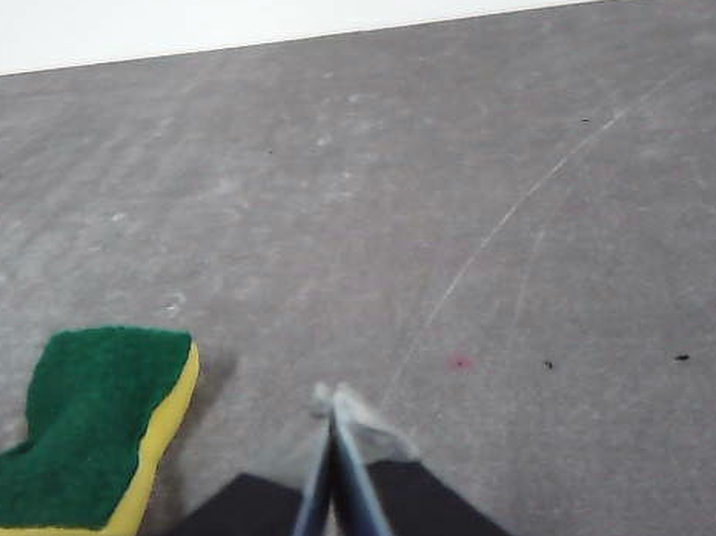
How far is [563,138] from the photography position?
46.9cm

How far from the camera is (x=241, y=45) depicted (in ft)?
2.52

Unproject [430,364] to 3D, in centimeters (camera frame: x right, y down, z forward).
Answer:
(3.2, 4.3, 30.8)

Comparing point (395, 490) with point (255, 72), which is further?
point (255, 72)

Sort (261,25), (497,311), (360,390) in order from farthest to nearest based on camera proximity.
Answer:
(261,25) → (497,311) → (360,390)

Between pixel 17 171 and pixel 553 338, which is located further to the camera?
pixel 17 171

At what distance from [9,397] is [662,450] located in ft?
0.94

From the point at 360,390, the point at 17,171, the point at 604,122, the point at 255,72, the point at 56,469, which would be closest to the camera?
the point at 56,469

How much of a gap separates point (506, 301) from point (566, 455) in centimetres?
9.4

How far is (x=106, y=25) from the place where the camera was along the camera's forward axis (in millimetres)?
770

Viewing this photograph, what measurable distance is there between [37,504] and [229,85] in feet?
1.64

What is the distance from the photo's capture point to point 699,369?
0.936 feet

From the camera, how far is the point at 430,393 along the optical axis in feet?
0.96

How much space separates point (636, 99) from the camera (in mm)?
503

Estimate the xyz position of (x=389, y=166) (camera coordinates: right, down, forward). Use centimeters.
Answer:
(2.1, -6.9, 47.2)

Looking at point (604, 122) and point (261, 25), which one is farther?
point (261, 25)

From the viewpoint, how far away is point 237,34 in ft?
2.51

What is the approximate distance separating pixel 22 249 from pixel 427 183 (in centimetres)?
26.6

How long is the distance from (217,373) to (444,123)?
28.3cm

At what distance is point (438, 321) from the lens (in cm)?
33.1

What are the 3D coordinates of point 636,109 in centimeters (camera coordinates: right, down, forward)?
(19.2, -10.9, 48.8)

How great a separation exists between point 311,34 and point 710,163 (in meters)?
0.47

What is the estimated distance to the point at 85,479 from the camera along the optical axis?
0.24 meters
